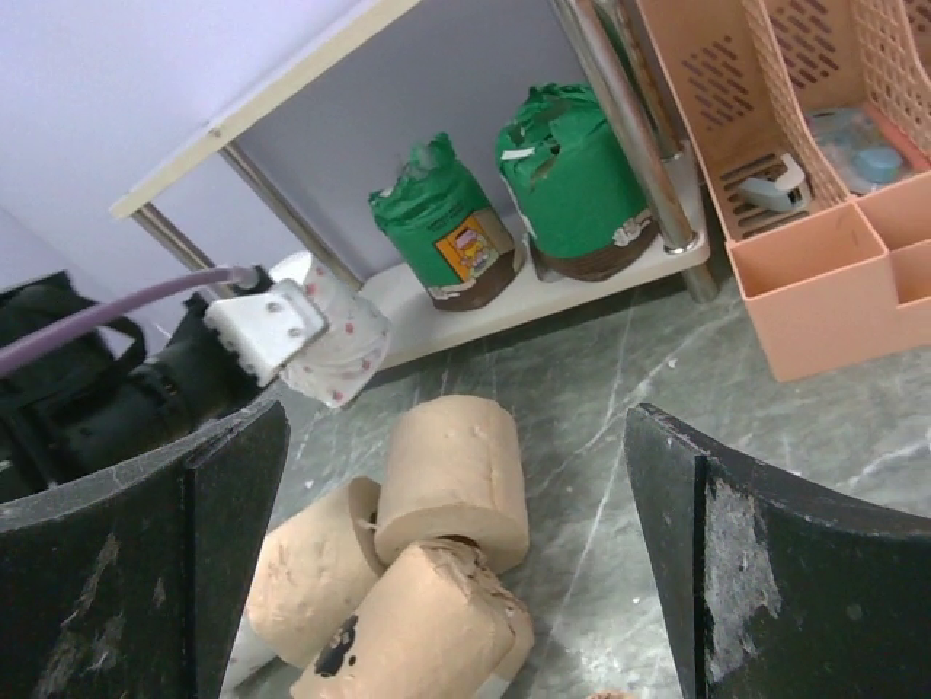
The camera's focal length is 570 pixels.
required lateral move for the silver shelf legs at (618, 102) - Right
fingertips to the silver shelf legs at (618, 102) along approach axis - 31.2 centimetres
